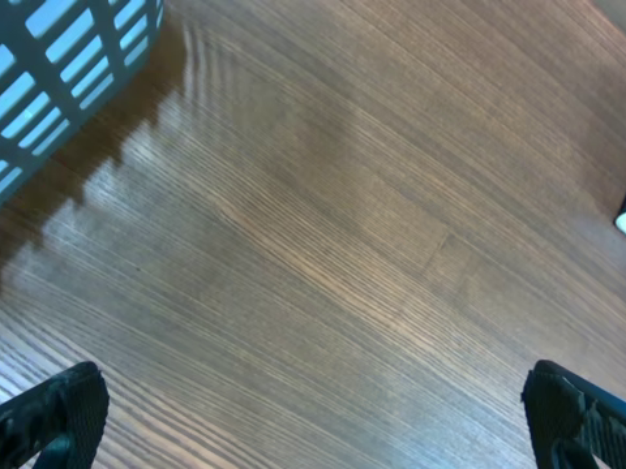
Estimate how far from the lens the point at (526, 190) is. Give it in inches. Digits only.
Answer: 14.6
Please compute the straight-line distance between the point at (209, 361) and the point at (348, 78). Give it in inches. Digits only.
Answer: 9.5
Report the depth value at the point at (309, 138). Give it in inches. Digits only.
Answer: 12.9
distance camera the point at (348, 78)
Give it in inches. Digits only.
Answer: 13.4
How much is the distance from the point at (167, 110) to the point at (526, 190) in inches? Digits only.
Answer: 12.0
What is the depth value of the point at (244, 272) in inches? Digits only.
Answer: 12.1
